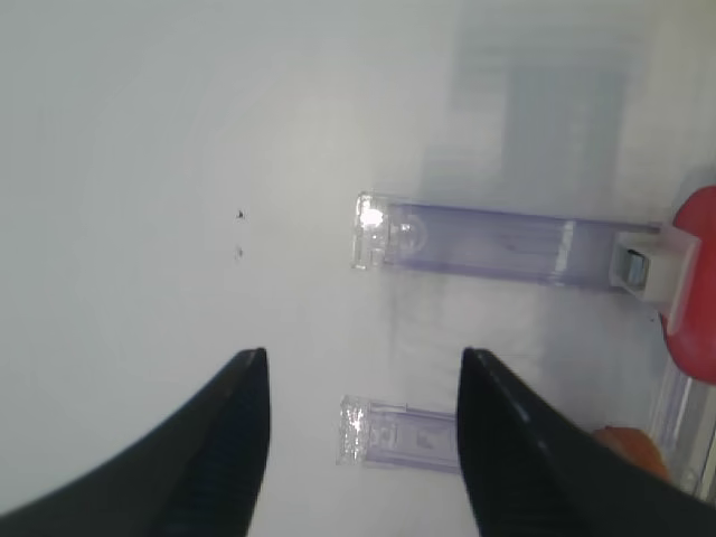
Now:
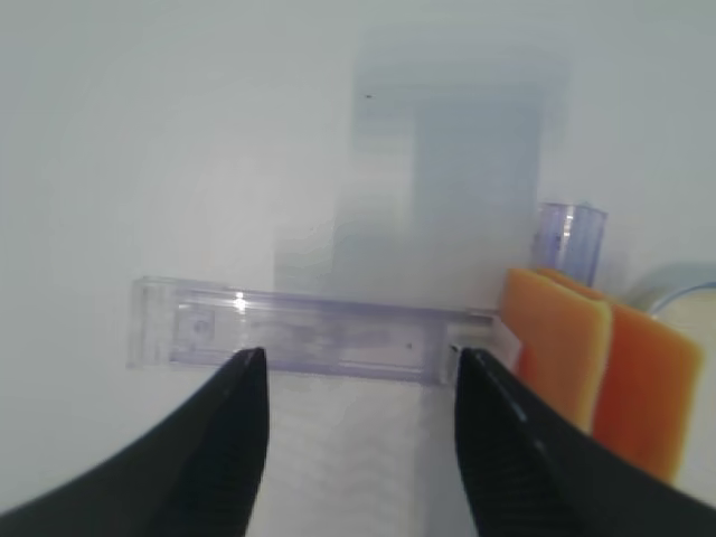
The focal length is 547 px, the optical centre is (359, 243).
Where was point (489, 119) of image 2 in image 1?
out of view
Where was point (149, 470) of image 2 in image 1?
on the gripper
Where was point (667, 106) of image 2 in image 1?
out of view
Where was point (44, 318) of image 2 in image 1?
out of view
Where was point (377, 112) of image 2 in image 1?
out of view
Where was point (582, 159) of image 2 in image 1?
out of view
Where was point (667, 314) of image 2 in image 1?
out of view
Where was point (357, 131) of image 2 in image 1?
out of view
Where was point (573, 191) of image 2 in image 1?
out of view
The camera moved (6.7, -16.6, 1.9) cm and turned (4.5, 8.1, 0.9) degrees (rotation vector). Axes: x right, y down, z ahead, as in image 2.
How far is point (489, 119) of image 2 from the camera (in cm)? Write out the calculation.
In image 1: out of view, so can't triangulate
Depth: about 22.6 cm
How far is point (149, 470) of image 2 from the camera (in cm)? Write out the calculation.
In image 1: it moves with the camera, so can't triangulate
Depth: about 7.2 cm
